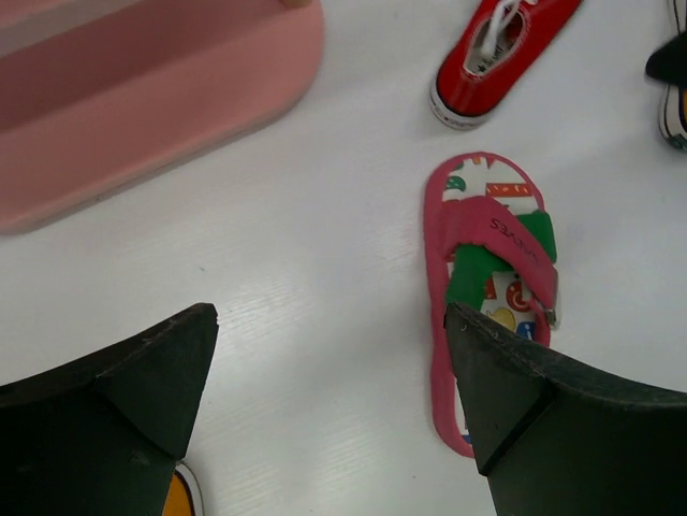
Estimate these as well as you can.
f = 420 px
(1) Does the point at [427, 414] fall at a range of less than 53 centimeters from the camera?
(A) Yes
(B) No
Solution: A
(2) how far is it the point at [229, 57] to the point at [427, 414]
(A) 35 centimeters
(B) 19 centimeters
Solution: A
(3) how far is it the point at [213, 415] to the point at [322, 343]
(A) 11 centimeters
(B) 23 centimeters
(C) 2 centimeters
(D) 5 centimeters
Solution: A
